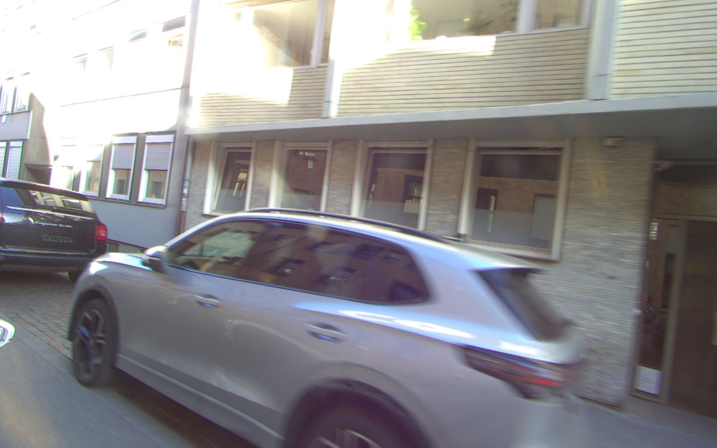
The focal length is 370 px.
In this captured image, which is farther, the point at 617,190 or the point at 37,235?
the point at 37,235

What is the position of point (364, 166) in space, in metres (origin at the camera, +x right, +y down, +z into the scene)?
(0.07, -1.09, 6.17)

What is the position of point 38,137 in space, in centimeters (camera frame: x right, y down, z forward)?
(-1151, -333, 1318)

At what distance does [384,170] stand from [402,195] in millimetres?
1979

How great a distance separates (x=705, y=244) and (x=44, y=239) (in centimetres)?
929

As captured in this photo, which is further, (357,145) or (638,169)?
(357,145)

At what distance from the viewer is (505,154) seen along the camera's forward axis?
210 inches

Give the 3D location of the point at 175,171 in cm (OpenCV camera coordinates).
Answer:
(-421, -136, 839)

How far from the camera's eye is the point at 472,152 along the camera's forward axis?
17.0ft

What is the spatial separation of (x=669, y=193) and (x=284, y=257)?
9068mm

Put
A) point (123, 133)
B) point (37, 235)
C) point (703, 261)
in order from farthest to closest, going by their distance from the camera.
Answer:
point (123, 133), point (37, 235), point (703, 261)

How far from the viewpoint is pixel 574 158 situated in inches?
181

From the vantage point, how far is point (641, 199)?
4.29m

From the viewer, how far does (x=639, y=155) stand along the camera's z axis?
4.31m

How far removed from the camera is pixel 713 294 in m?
4.50

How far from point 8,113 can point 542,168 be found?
18.9 metres

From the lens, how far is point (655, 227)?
4837 mm

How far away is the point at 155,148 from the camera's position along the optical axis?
891cm

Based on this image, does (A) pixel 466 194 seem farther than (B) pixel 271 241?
Yes

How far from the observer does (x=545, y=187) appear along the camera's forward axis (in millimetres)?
5196

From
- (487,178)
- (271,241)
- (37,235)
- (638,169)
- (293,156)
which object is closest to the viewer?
(271,241)

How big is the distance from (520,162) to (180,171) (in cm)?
702

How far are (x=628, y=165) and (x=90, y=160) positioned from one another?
12581mm
